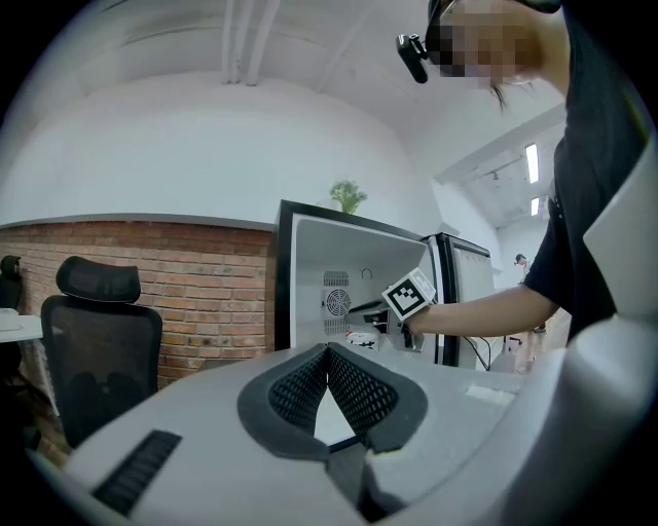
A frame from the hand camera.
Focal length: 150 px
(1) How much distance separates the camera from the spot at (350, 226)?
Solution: 11.3 in
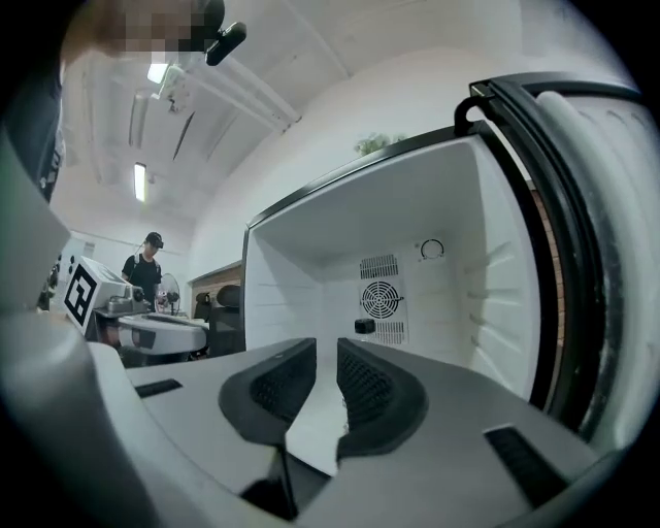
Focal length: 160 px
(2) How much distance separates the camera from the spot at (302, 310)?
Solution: 14.5 in
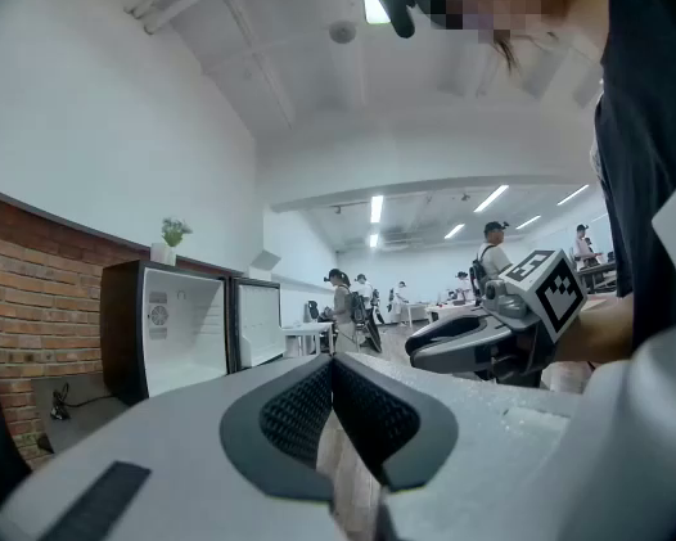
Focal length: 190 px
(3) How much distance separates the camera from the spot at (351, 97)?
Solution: 67.3 in
